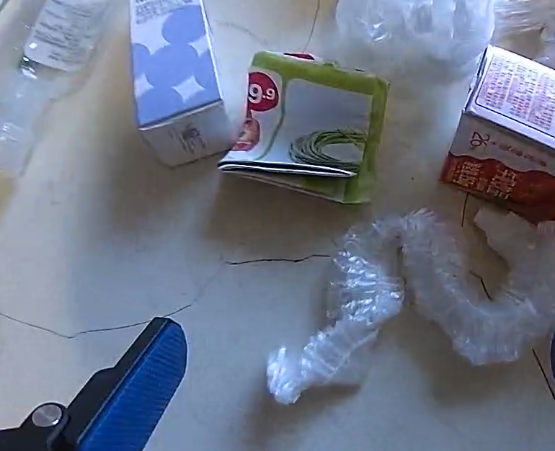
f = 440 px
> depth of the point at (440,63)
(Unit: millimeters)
around 147 mm
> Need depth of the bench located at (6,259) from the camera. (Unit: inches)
around 7.5 in
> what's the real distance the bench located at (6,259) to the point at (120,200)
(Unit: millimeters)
around 71 mm
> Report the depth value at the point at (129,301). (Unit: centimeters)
around 17.7 cm
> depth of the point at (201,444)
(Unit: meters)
around 0.158 m
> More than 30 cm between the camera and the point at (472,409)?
no
